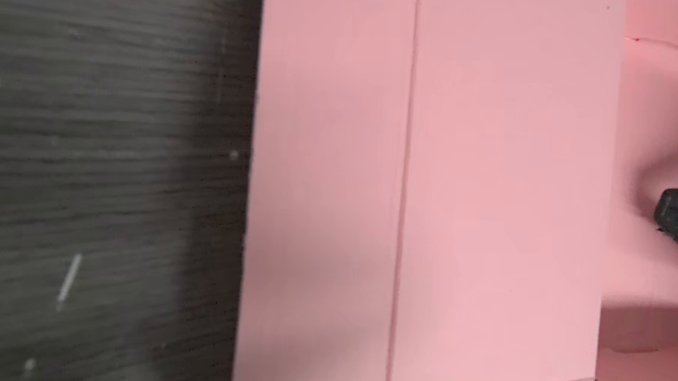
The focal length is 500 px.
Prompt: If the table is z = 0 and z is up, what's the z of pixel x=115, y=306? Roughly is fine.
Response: Its height is 0 centimeters.

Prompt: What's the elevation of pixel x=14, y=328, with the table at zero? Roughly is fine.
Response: Its height is 0 centimeters.

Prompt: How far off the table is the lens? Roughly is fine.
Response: The camera is at 12 centimeters.

